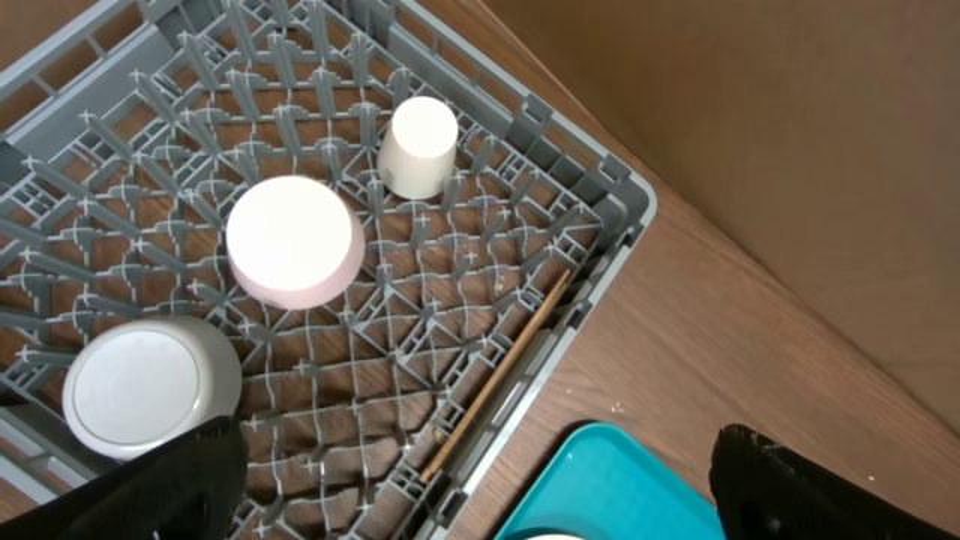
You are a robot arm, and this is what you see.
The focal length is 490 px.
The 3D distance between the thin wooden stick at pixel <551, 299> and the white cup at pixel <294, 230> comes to 26 centimeters.
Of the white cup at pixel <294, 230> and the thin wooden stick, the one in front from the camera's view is the white cup.
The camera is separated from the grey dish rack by 48 centimeters.
